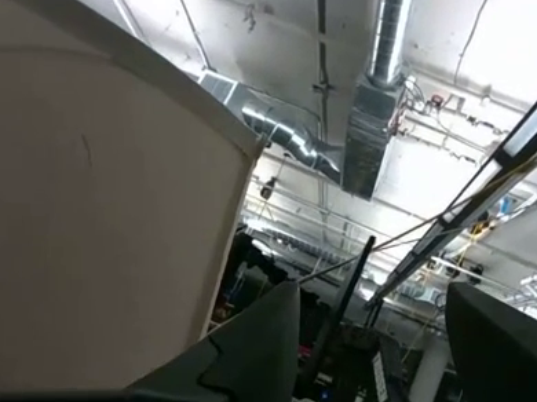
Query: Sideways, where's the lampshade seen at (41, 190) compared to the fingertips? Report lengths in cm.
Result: Just about 13.5 cm left.
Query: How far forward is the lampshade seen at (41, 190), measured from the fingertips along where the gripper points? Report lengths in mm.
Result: 84 mm in the pointing direction.
